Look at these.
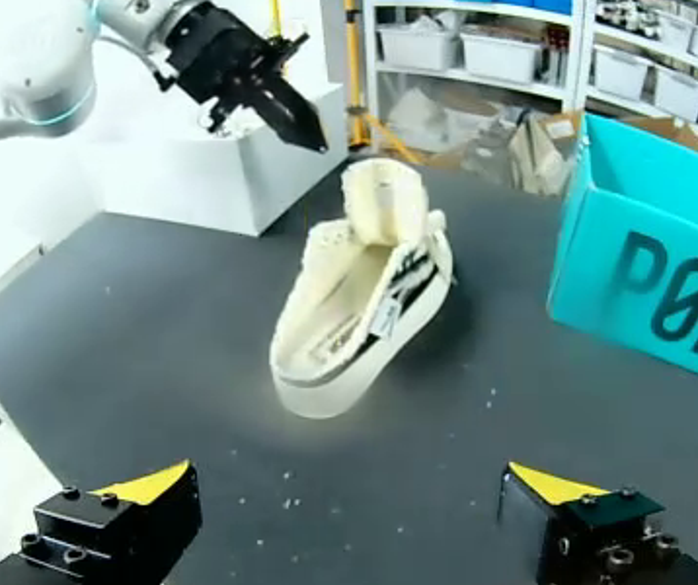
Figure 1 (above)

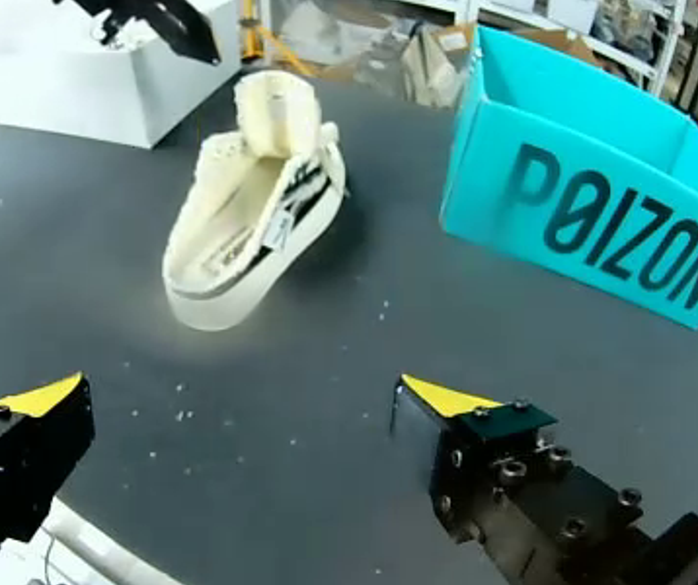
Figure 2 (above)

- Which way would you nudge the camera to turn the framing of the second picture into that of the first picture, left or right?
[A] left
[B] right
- A
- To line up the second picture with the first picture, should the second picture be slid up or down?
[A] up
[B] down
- B
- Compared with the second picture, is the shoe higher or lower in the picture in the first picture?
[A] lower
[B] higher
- A
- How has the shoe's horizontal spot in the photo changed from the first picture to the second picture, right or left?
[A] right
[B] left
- B
